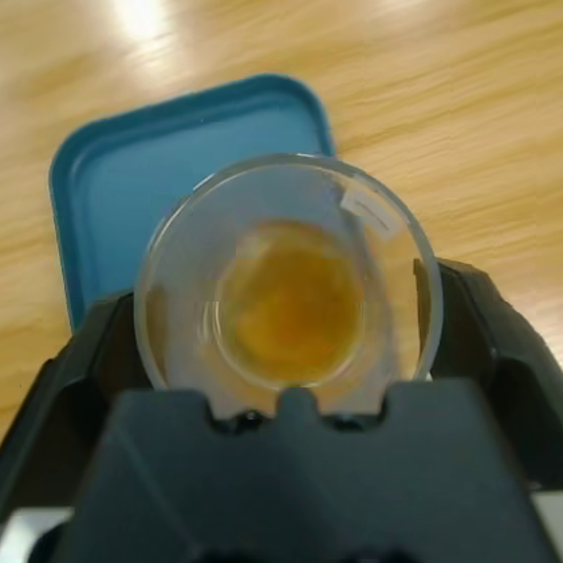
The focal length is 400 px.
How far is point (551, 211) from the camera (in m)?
0.222
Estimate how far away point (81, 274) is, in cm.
25.3
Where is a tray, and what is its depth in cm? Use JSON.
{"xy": [122, 172], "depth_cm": 25.6}
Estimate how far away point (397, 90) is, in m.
0.239
